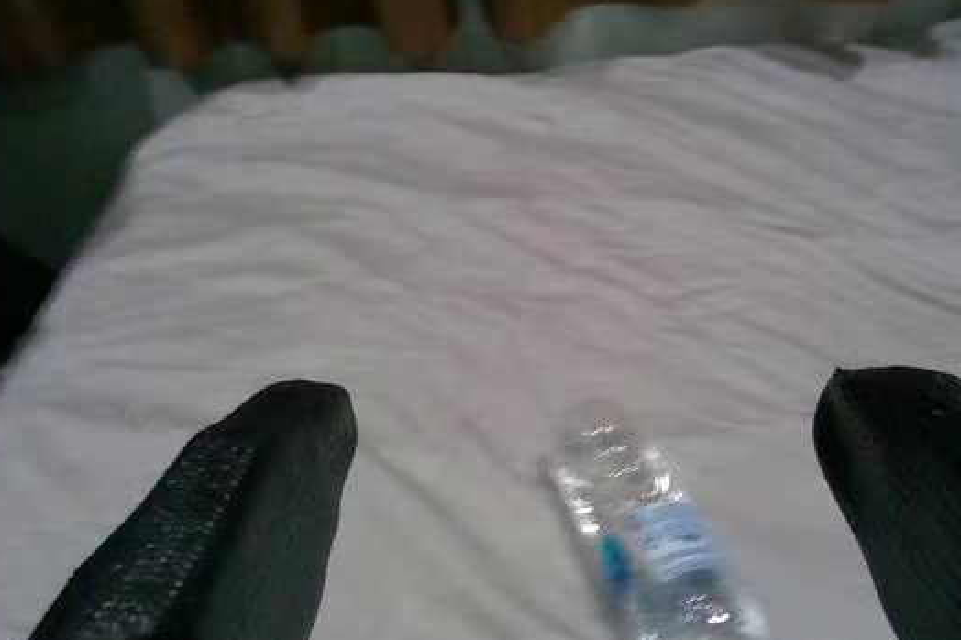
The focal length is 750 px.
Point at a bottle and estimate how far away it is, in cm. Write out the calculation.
Pixel: (672, 613)
Edges: (617, 634), (726, 568)
Apparent size = √((726 - 617)² + (634 - 568)²) = 127 px
Actual size ≈ 6.2 cm
Distance = focal length × actual size / apparent size = 750 × 6.2 / 127 = 36.6 cm
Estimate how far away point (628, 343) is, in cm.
53.1
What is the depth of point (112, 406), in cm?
48.7
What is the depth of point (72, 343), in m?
0.541
